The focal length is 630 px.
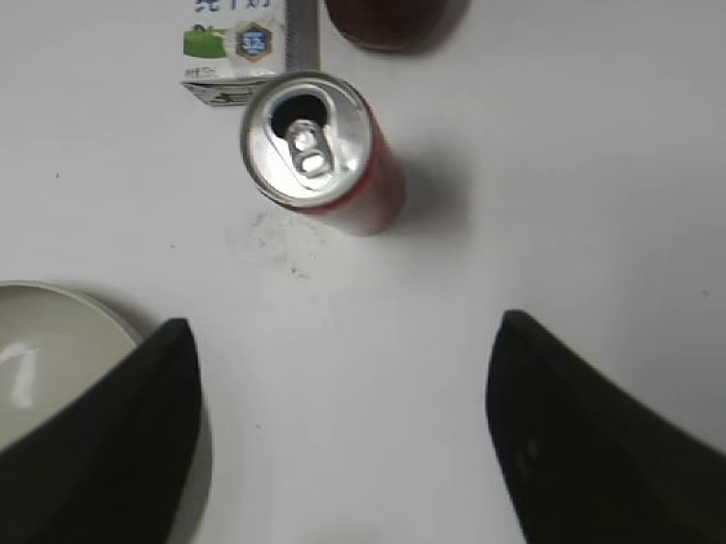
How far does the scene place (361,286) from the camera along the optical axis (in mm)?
375

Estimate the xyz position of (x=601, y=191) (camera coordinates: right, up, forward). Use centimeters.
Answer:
(13.2, 4.5, 35.5)

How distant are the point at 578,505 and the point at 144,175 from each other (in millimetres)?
365

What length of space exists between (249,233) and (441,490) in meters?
0.19

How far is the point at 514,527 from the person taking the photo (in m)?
0.36

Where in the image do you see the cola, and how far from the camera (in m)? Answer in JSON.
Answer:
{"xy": [321, 154], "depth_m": 0.235}

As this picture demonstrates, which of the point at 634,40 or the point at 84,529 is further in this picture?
the point at 634,40

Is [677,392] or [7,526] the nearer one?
[7,526]

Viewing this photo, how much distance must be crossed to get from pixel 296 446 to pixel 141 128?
220 millimetres

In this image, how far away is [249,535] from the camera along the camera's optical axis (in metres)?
0.39

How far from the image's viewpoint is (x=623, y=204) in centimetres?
35.3

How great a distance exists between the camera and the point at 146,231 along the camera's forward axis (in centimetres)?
39.8

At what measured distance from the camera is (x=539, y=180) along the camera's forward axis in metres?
0.36

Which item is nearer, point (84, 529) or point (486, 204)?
point (84, 529)

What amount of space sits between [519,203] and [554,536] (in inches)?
11.12

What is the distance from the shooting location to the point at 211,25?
346mm

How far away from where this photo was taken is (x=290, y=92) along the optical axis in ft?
0.78

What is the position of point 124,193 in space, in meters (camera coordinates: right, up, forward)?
(-0.152, 0.050, 0.401)
